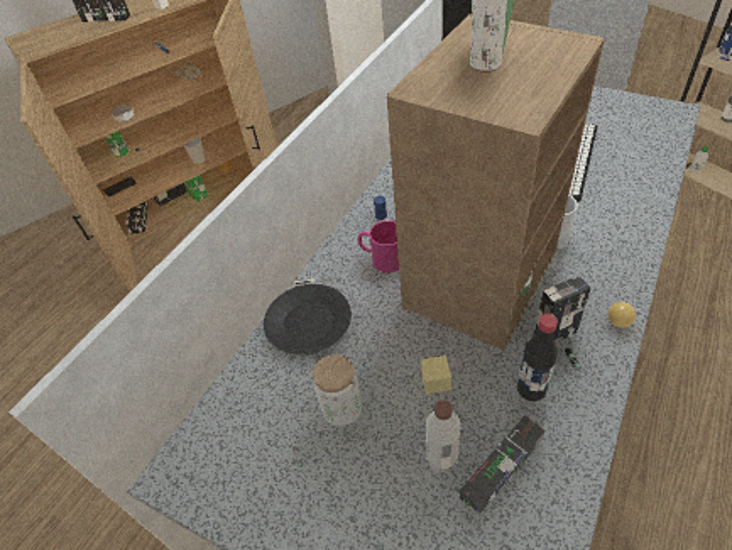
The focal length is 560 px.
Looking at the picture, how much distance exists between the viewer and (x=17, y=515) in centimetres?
194.3

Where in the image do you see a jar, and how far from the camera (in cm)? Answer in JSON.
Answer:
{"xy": [337, 390], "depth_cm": 102.3}

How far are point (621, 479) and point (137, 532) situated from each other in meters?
1.585

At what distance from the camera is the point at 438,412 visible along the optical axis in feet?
3.005

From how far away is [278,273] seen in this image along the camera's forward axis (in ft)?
4.995

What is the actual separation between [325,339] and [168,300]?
338 millimetres

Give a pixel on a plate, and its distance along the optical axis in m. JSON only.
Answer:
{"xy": [306, 319], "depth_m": 1.307}

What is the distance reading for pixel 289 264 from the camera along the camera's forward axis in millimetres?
1564

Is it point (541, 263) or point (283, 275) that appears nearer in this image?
point (541, 263)

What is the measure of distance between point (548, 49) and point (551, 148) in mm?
167

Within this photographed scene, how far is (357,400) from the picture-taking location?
3.583ft

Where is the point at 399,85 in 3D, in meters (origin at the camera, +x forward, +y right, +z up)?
(0.920, 0.056, 0.311)

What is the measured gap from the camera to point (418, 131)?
2.997 ft

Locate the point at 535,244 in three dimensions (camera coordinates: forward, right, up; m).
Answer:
(1.200, 0.366, 0.066)

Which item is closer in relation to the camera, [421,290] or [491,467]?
[491,467]

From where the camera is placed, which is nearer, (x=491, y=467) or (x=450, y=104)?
(x=450, y=104)

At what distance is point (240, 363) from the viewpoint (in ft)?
4.096

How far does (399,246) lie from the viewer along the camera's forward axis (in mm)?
1152

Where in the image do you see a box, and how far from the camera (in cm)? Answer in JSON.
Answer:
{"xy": [501, 466], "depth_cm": 100.0}

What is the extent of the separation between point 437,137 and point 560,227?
1.744ft
